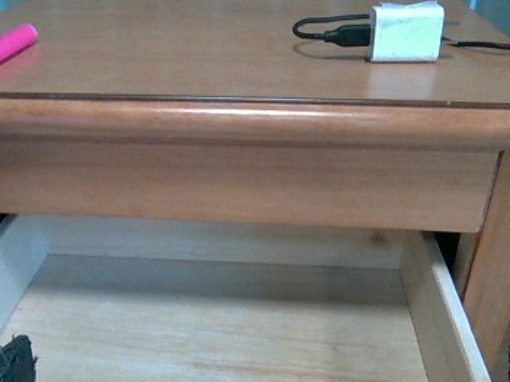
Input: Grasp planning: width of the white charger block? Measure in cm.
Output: 4.6 centimeters.
